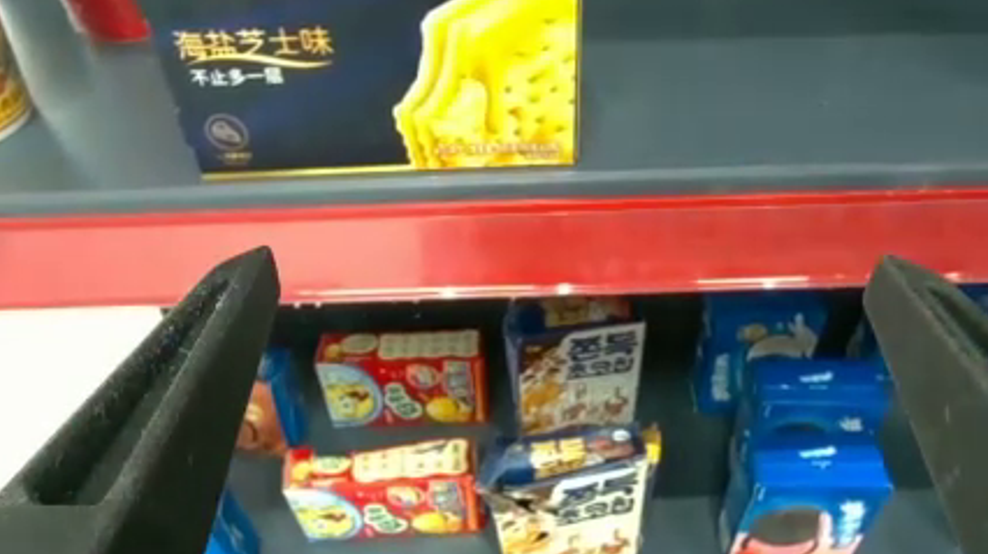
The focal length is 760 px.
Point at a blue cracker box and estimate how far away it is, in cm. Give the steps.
Position in the image: (360, 12)
Endpoints: (151, 35), (578, 35)
Size in pixels = 578 - 151 = 427 px
True size ~ 16.9 cm
Distance from the camera = focal length * true size / size in pixels = 760 * 16.9 / 427 = 30.1 cm
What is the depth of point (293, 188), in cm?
33.3
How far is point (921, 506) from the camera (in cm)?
66.3
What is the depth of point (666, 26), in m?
0.41
